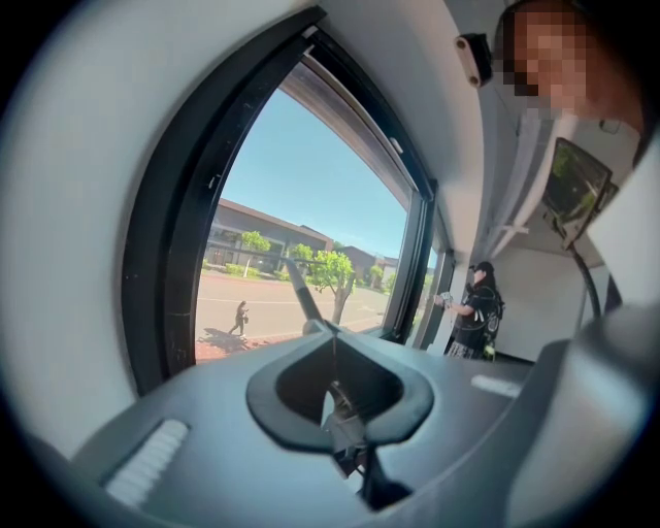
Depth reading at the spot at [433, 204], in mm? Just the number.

681

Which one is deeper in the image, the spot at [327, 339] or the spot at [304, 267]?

spot at [304, 267]

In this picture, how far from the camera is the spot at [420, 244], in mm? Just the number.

675

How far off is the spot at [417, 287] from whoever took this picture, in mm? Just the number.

677

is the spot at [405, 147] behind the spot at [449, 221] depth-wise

no

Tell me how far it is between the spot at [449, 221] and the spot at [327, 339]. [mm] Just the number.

1408

